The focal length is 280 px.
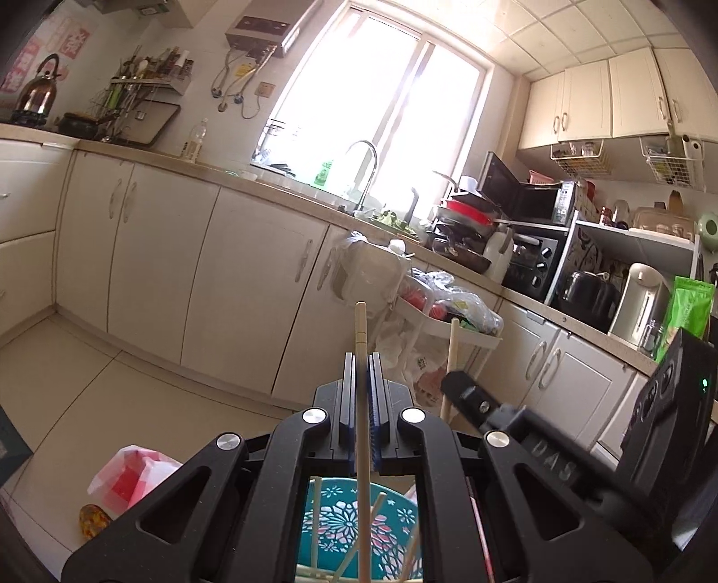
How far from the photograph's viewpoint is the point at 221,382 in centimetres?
91.9

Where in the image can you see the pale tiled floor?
[67,381]

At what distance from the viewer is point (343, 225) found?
0.843 metres

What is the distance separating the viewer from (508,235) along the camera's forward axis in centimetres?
107.0

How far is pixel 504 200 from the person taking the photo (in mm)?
1292

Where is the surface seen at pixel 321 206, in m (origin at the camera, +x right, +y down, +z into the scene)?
(-0.108, -0.262, 0.817)

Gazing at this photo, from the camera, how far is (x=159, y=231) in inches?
28.53

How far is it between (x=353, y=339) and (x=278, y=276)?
33.1 cm

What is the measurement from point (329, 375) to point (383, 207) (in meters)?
0.916

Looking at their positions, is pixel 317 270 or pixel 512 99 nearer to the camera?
pixel 317 270

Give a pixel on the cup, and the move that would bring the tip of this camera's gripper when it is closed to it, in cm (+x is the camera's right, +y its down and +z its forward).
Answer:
(336, 517), offset (-1.6, 14.3, 3.3)

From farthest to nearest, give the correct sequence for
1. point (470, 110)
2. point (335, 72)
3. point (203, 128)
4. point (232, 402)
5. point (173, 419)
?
point (470, 110) → point (335, 72) → point (203, 128) → point (232, 402) → point (173, 419)

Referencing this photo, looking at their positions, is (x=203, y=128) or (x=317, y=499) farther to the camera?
(x=203, y=128)

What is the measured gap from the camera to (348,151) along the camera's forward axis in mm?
1322

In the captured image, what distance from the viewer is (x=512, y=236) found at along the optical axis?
1082mm

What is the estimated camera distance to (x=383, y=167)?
1428 millimetres

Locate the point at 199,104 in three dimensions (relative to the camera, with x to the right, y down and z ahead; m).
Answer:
(-0.820, -0.973, 1.016)

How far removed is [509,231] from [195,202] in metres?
1.225

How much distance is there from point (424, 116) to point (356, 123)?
43.2cm

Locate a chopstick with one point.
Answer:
(361, 431)
